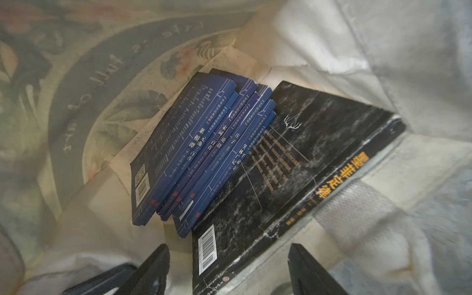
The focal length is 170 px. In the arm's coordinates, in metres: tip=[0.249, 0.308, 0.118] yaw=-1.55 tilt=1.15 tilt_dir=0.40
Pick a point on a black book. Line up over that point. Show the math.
Black book: at (293, 166)
Going straight down, the gripper lands at: (275, 252)
Offset right in the image: about 0.029 m
Offset up in the image: about 0.059 m
Image right, in the arm's axes = (cos(yaw), sin(yaw)) = (cos(-1.55), sin(-1.55)) = (0.021, -1.000)
Image up, in the arm's axes = (-sin(yaw), cos(yaw)) = (1.000, 0.021)
Move = offset right * image right + offset up * image up = 0.029 * (0.021, -1.000) + 0.059 * (1.000, 0.021) = (0.060, -0.028) m
Goal = tip + move = (0.249, 0.308) + (0.060, -0.028) = (0.309, 0.280) m
Distance to move = sqrt(0.060^2 + (-0.028)^2) = 0.066 m
Lined up already (within 0.02 m)? 0.066 >= 0.02, so no
